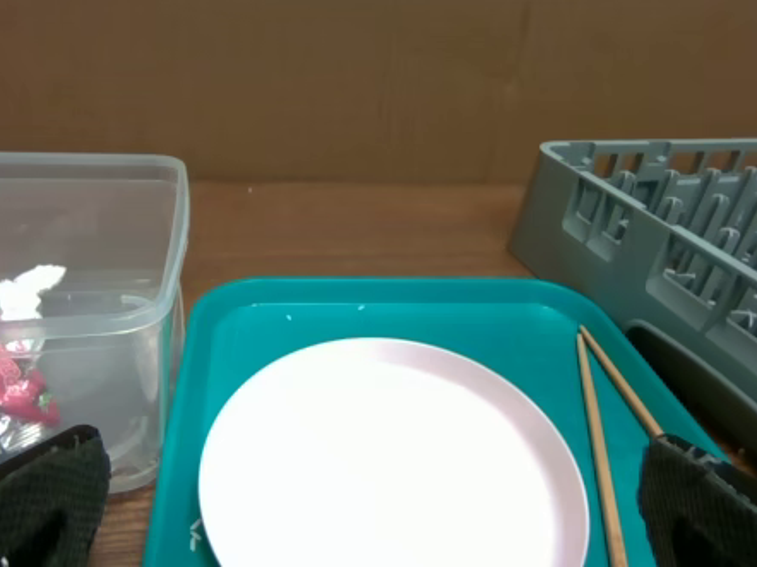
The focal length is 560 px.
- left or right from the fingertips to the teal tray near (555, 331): right
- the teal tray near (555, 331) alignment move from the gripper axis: right 5.3 in, down 6.3 in
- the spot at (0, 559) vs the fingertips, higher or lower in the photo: lower
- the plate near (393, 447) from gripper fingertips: 8.5 in
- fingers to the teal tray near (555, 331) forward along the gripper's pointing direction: 11.1 in
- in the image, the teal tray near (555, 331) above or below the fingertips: above
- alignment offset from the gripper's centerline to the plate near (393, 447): right 0.3 in, down 5.9 in
